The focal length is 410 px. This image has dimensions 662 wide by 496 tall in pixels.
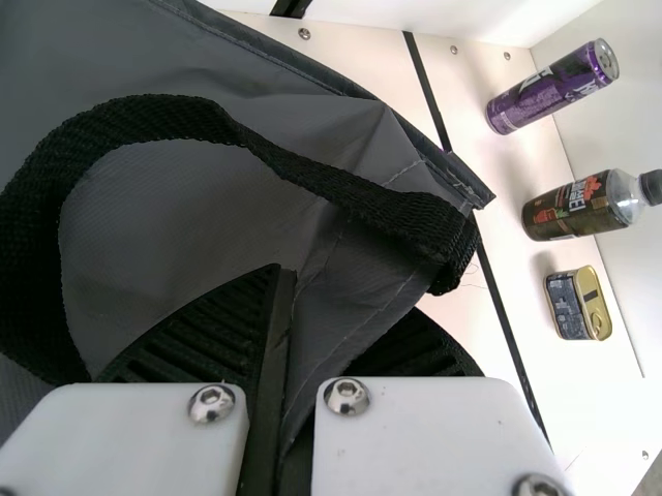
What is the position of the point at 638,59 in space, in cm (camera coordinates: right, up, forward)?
(45.0, 26.7, 58.5)

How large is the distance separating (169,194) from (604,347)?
2.129 feet

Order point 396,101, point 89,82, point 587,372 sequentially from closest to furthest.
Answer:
point 89,82, point 396,101, point 587,372

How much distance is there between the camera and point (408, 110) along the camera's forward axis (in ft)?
1.624

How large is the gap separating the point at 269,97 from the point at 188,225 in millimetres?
126

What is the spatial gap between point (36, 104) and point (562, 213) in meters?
0.554

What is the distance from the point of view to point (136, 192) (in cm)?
26.1

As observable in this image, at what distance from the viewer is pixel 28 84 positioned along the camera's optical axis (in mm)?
247

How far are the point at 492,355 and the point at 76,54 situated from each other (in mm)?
492

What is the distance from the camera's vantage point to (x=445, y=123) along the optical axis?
528 mm

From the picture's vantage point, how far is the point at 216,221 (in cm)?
28.4

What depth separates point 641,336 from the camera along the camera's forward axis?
0.632 m

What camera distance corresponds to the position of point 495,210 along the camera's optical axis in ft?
1.779

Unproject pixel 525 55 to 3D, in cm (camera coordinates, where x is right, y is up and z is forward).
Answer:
(33.3, 31.8, 68.2)

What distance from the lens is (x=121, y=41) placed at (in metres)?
0.280

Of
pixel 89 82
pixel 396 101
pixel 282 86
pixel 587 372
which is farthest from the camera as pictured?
pixel 587 372

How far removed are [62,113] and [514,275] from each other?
20.21 inches

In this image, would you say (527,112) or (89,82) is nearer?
(89,82)

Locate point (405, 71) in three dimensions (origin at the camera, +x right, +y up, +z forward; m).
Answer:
(0.095, 0.215, 0.510)

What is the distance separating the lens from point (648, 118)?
1.919 feet

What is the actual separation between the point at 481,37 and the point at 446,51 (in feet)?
0.301

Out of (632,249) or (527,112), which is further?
(632,249)

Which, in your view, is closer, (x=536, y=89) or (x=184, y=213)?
(x=184, y=213)
